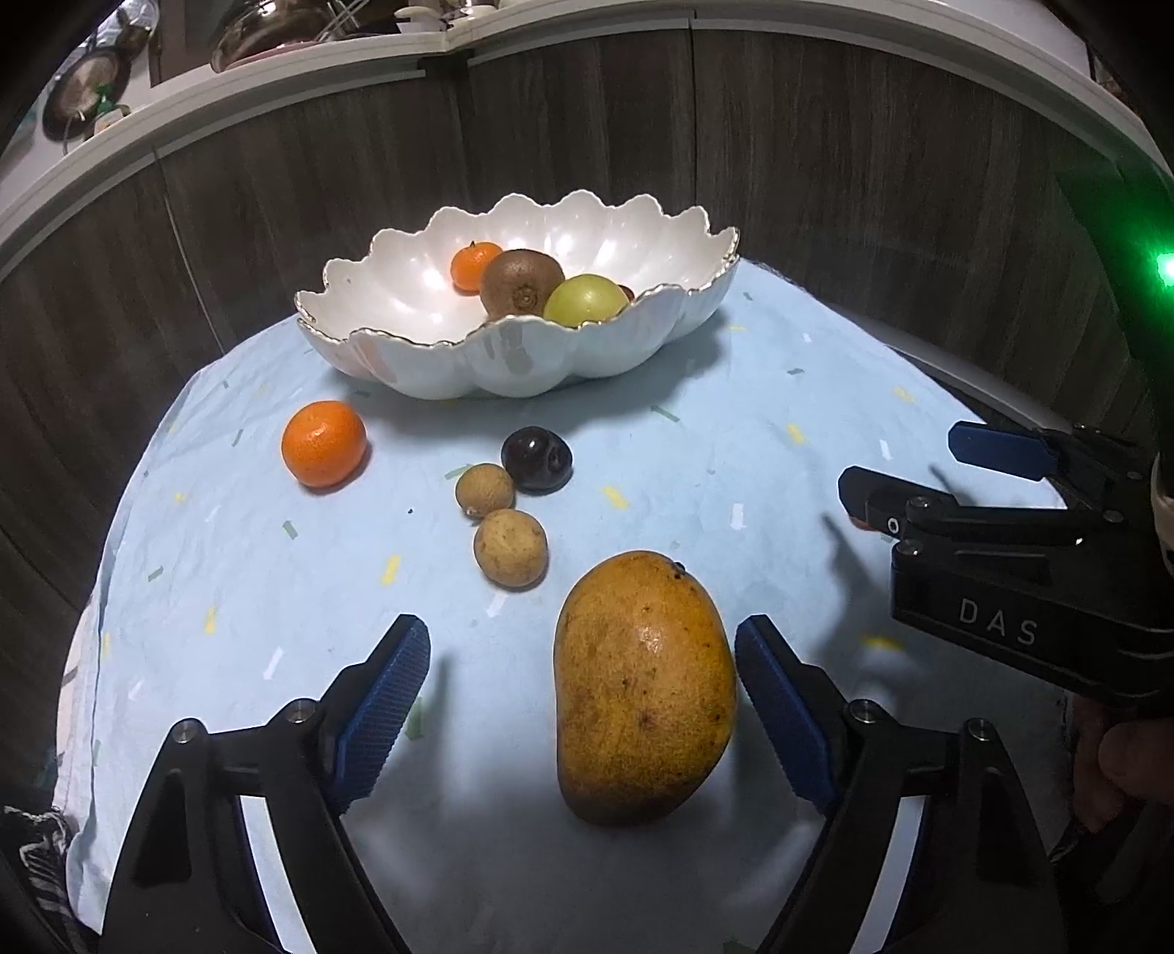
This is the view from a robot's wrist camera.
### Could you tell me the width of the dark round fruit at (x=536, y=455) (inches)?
1.1in.

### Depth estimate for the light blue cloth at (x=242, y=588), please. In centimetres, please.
15.9cm.

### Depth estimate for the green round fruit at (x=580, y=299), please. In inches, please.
8.3in.

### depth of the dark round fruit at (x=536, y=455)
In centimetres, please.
17.5cm.

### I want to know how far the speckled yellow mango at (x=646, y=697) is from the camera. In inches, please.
3.8in.

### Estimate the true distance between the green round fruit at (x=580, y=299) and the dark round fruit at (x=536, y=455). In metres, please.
0.092m.

